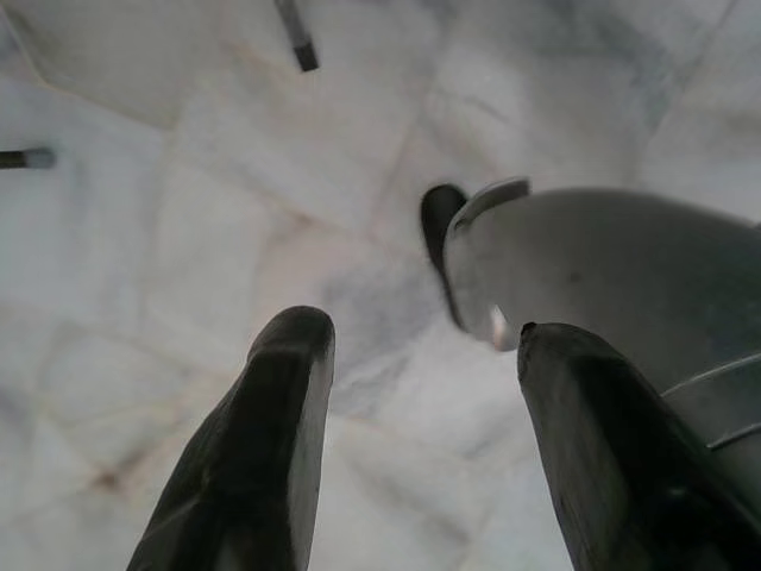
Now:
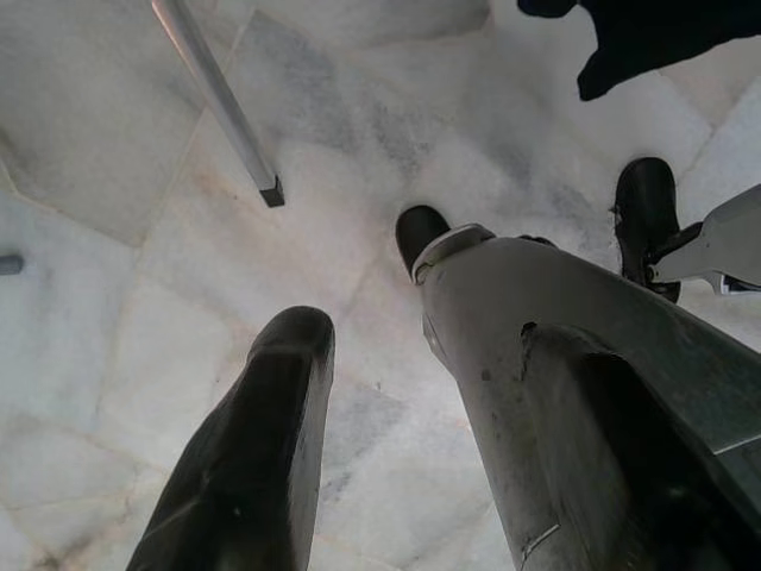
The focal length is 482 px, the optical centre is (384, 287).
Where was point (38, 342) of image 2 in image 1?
[76, 242]
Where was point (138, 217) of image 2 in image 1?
[168, 96]
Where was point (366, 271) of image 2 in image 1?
[409, 133]
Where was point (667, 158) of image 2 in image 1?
out of view
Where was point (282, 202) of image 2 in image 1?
[316, 65]
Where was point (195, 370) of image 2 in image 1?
[238, 258]
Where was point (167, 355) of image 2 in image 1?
[207, 244]
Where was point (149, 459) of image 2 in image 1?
[196, 361]
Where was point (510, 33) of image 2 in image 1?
out of view
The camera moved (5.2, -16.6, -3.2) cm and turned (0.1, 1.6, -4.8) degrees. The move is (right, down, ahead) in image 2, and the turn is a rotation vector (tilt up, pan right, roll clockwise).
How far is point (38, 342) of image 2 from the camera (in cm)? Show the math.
Same point in image 1: (76, 242)
Lens distortion: small
Corrected for the turn = (76, 242) rotated by (-0.1, -1.6, 4.8) degrees = (62, 215)
Shift in y = 215 − 342 = -127 px
Pixels from centre = 215 − 287 = -72 px
Depth = (focal length × move down − pixels from centre × move ahead) ÷ shift = (482 × (-16.6) − (-72) × (-3.2)) ÷ (-127) = (-8001.2 − 230.4) ÷ (-127) = -8231.6 ÷ (-127) = 64.8 cm
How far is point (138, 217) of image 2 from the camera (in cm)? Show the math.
Same point in image 1: (168, 96)
Lens distortion: small
Corrected for the turn = (168, 96) rotated by (-0.1, -1.6, 4.8) degrees = (169, 76)
Shift in y = 76 − 217 = -141 px
Pixels from centre = 76 − 287 = -211 px
Depth = (focal length × move down − pixels from centre × move ahead) ÷ shift = (482 × (-16.6) − (-211) × (-3.2)) ÷ (-141) = (-8001.2 − 675.2) ÷ (-141) = -8676.4 ÷ (-141) = 61.5 cm
